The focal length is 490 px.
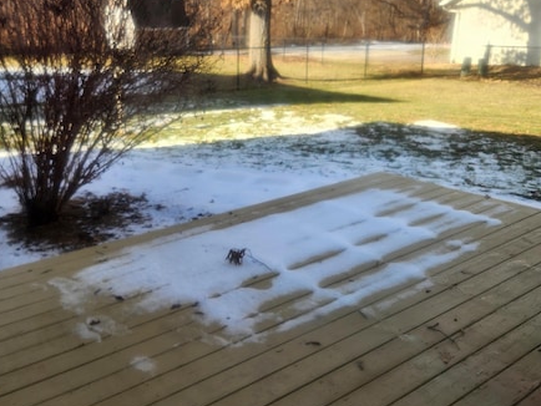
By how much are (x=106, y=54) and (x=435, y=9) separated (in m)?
33.9

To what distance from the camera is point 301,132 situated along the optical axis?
24.3 feet

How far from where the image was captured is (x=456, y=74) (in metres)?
15.9

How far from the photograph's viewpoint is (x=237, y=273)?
7.88 ft

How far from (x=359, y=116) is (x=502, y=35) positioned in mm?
10593

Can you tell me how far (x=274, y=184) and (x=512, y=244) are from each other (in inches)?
94.6

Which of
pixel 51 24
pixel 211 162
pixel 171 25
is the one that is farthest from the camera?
pixel 211 162

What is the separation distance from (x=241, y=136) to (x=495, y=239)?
4.79 m

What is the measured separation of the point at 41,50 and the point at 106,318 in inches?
83.2

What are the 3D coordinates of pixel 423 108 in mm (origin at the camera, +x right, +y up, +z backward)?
(2817, 1757, -9548)

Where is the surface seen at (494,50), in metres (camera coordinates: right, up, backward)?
(7.07, 4.87, -16.55)

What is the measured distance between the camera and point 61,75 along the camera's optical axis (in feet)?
10.8

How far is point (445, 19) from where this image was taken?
31.8 metres

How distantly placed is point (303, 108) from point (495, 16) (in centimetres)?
1059

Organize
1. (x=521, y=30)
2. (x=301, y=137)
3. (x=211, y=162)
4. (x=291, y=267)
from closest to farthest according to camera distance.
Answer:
(x=291, y=267)
(x=211, y=162)
(x=301, y=137)
(x=521, y=30)

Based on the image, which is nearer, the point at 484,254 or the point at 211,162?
the point at 484,254

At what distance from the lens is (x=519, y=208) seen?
341cm

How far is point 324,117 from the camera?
8666 millimetres

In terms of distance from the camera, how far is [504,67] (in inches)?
630

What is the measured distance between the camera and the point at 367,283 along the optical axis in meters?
2.33

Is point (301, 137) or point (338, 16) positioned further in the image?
point (338, 16)

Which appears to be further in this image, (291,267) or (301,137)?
(301,137)

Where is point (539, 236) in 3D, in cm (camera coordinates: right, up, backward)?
(151, -19, -297)
